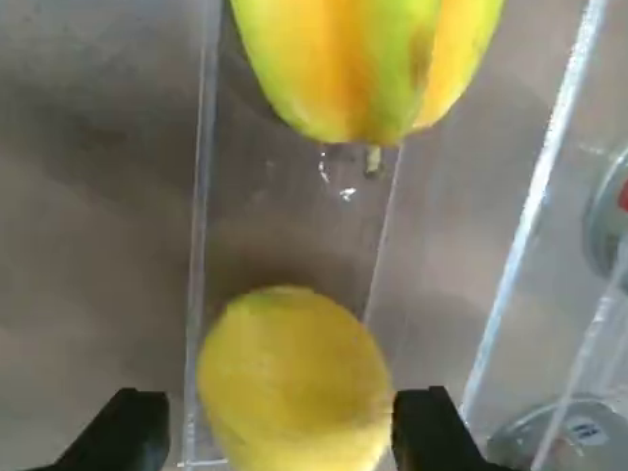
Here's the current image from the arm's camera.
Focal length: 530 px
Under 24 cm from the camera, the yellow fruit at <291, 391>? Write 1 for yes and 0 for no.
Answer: 1
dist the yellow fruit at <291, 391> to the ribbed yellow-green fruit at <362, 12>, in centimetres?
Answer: 10.1
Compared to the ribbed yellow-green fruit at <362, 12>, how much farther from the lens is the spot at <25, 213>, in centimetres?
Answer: 5.6
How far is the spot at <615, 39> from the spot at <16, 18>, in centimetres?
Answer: 20.2
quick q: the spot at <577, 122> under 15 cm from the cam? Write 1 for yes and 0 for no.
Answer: 0
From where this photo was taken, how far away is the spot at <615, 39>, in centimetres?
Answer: 19.3
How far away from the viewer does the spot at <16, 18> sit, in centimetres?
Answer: 14.5
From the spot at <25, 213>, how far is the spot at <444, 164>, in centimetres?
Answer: 14.7
